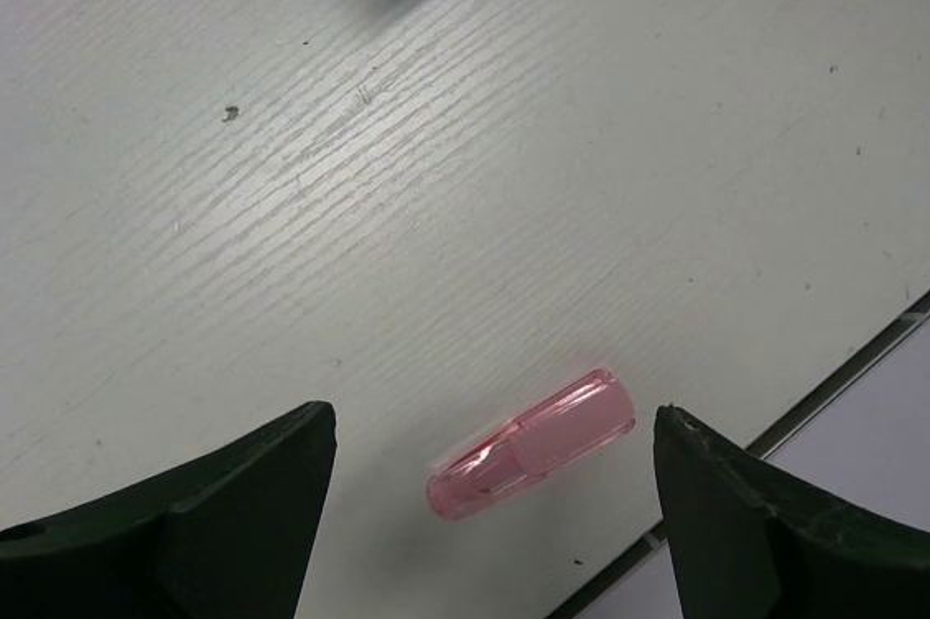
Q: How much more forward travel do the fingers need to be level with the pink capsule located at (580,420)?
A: About 5.2 cm along the axis.
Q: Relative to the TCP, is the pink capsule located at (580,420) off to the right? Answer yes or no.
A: Yes.
